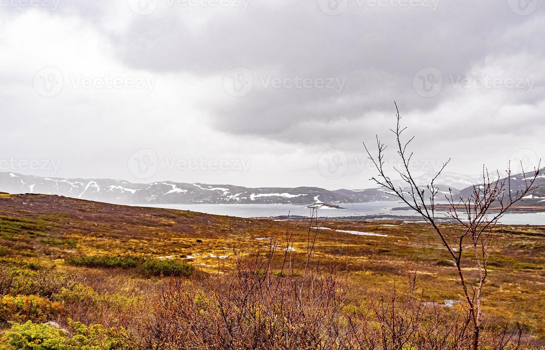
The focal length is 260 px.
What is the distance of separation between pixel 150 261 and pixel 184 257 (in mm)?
7133

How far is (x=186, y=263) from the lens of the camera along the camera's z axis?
62.7ft

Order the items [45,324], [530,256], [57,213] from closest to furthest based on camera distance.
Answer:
[45,324] → [530,256] → [57,213]

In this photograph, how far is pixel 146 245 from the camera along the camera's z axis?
2802cm

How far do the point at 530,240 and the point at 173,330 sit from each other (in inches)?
2633

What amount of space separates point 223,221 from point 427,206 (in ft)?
202

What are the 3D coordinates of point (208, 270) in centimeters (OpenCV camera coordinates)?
(-456, 675, 1839)

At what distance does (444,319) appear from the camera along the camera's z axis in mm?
10148

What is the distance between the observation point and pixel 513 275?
2200cm

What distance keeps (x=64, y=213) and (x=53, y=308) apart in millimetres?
43454

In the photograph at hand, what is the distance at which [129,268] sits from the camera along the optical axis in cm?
1584

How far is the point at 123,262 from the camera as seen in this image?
53.9 ft

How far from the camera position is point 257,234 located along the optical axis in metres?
48.7

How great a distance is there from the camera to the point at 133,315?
520 centimetres

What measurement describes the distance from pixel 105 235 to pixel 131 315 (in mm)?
29521

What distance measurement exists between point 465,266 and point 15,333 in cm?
3280

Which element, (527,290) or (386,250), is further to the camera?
(386,250)

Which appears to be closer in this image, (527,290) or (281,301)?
(281,301)

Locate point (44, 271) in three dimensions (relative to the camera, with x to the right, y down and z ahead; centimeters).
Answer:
(-840, 356, 960)

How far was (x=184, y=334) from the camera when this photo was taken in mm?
3799

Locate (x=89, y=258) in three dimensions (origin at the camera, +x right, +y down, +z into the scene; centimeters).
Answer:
(-1172, 532, 1666)

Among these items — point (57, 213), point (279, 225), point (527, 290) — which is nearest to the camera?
point (527, 290)

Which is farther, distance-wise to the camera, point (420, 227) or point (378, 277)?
point (420, 227)
